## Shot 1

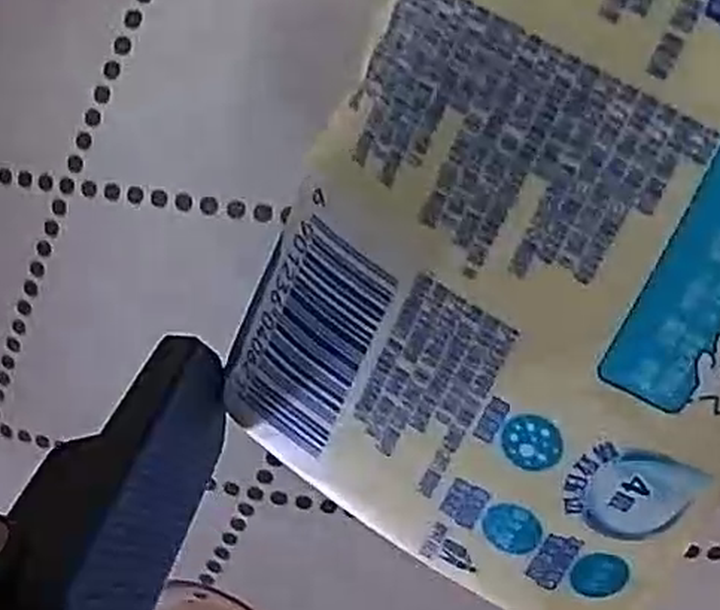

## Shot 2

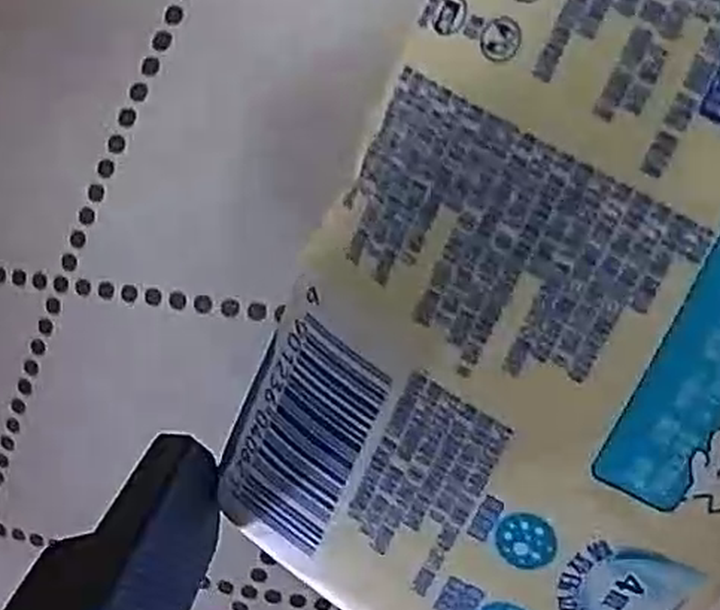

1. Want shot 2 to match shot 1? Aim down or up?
down
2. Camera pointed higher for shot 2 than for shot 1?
yes
